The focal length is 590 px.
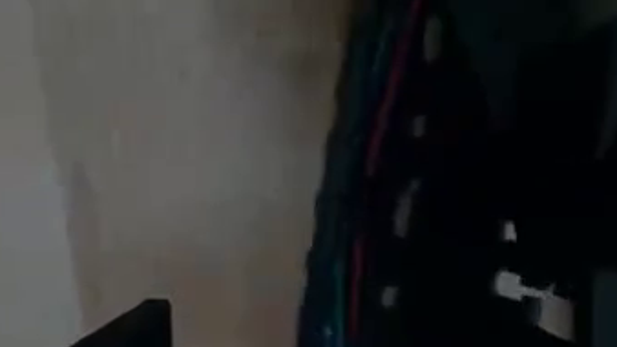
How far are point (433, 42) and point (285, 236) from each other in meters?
0.068

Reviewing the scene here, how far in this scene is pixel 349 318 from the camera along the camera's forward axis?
167 millimetres

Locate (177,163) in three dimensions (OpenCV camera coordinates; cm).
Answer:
(-4.0, -0.3, 17.8)

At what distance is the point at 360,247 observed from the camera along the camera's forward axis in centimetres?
16.9

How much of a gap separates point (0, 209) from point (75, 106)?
0.038 metres

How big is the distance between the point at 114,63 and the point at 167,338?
105 mm

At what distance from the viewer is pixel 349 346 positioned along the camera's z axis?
165 millimetres

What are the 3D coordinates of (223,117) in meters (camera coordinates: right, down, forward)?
(-0.026, -0.017, 0.181)

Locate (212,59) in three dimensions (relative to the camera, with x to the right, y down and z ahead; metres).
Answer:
(-0.030, -0.034, 0.183)

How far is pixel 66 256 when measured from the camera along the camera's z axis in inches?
6.74

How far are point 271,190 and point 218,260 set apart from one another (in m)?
0.026

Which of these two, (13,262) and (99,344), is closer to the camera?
(99,344)

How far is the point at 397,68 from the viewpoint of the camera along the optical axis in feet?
0.565

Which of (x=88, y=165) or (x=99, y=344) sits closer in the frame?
(x=99, y=344)

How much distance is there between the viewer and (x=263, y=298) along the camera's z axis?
0.174m

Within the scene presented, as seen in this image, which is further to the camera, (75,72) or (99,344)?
(75,72)

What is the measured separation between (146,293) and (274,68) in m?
0.078

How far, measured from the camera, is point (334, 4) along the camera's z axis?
0.189 metres

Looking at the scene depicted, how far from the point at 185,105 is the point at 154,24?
0.088 feet

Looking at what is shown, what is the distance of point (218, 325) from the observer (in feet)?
0.563

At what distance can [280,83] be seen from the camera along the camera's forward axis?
0.184m
